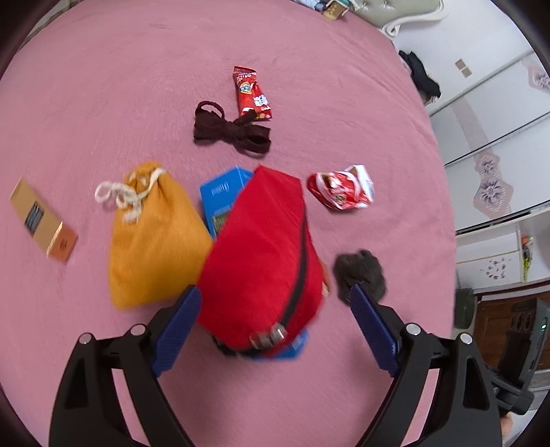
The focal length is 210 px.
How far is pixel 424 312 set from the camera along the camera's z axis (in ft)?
1.039

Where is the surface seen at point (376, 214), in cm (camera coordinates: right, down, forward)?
(15.9, -2.6, 30.8)

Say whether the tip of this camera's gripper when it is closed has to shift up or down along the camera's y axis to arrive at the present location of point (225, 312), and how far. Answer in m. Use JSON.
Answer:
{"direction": "down", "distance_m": 0.022}

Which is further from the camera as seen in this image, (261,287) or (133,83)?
(133,83)

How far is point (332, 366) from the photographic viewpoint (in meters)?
0.226

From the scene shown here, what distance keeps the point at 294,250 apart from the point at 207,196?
0.091 m

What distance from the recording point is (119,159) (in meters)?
0.187

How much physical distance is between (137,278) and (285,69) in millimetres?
412

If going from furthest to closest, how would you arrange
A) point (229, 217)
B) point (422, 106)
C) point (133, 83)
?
point (422, 106)
point (133, 83)
point (229, 217)

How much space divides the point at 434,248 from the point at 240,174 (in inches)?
17.03

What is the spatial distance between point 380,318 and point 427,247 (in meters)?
0.380

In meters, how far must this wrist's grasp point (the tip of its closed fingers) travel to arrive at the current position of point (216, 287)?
0.044

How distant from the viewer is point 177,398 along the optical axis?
155mm

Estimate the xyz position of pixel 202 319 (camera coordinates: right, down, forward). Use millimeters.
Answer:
(-55, 66, 142)

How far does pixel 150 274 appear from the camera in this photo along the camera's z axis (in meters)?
0.157

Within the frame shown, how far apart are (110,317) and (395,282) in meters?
0.388

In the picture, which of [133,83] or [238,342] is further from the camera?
[133,83]

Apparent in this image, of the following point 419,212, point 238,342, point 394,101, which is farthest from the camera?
point 394,101

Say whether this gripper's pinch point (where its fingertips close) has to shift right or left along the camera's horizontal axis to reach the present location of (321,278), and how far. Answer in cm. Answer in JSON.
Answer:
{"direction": "right", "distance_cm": 3.9}

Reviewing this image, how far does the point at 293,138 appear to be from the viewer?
28.2cm

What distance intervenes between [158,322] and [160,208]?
11.6cm

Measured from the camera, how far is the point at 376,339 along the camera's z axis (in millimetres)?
78

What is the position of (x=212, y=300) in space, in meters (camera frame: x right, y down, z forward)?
(-0.045, 0.050, 0.141)

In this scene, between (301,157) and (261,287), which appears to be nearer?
(261,287)

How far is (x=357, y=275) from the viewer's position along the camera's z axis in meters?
0.228

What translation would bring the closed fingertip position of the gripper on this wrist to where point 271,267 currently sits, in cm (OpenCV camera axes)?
(-0.3, -0.8, 2.1)

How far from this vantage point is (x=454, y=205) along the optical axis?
1.201 meters
